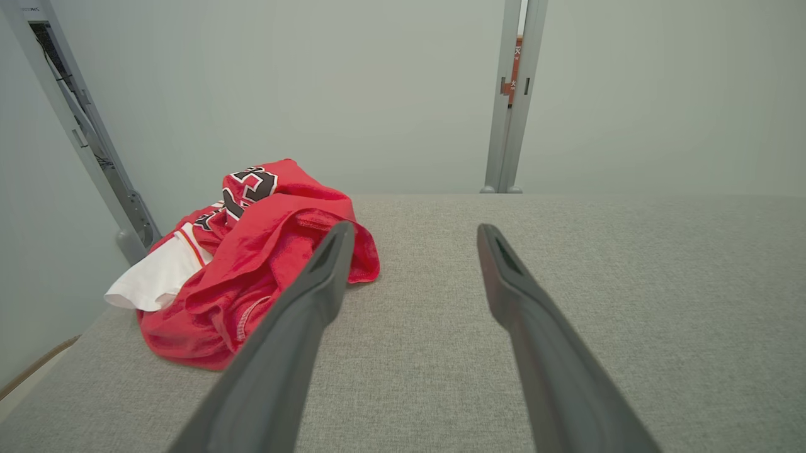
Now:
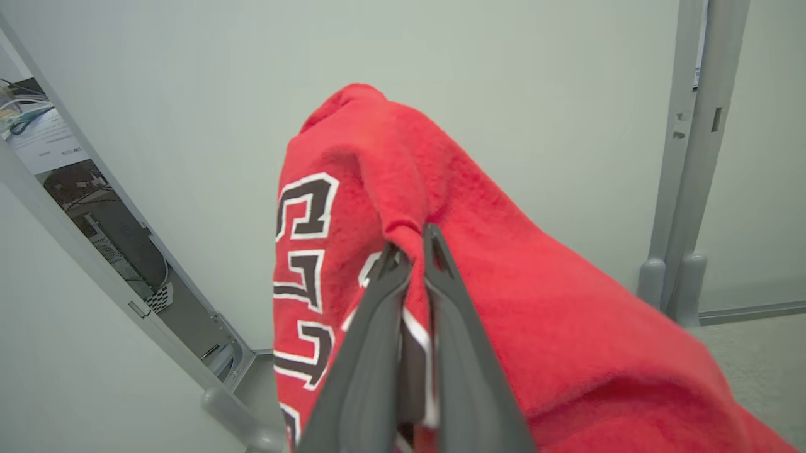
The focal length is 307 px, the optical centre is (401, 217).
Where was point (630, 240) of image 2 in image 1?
[472, 168]
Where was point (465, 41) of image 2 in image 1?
out of view
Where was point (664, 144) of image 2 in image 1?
[494, 98]
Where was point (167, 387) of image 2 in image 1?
[91, 213]
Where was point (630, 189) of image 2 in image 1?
[473, 127]
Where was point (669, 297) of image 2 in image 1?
hidden
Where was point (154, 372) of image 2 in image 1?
[83, 195]
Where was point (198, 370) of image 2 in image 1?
[119, 213]
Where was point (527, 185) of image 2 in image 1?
[407, 111]
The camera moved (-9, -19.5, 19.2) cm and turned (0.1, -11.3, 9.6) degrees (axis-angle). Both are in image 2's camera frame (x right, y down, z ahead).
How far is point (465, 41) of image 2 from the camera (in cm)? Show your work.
Same point in image 1: out of view, so can't triangulate
Depth ≈ 38.7 cm
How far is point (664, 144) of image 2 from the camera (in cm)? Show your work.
Same point in image 1: (494, 98)
Lens distortion: too large to triangulate
Depth ≈ 41.8 cm
